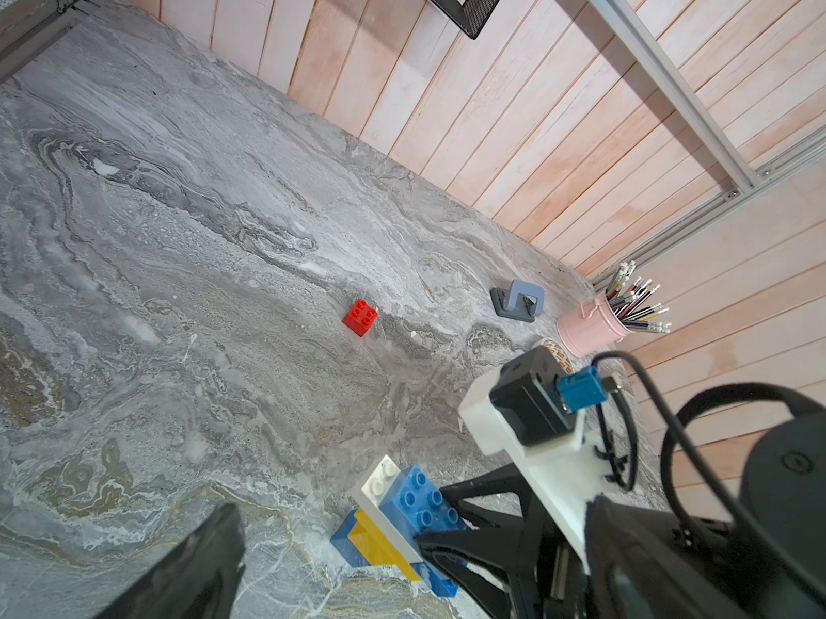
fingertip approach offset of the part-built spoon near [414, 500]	9 cm
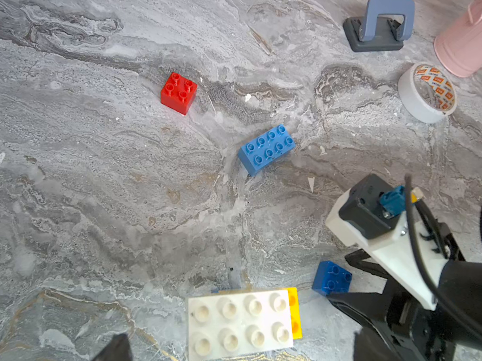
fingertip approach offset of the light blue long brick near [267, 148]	23 cm
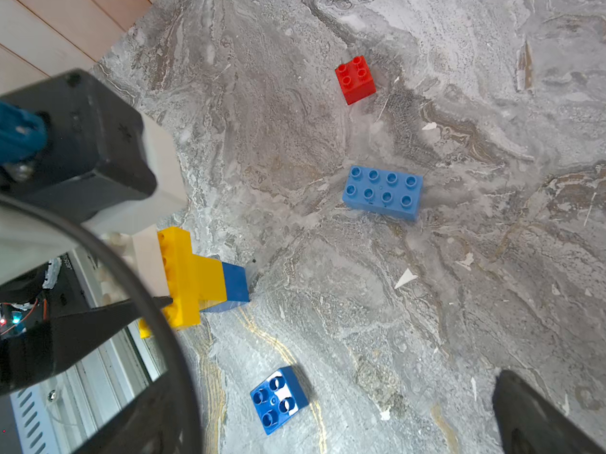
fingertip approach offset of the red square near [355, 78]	28 cm
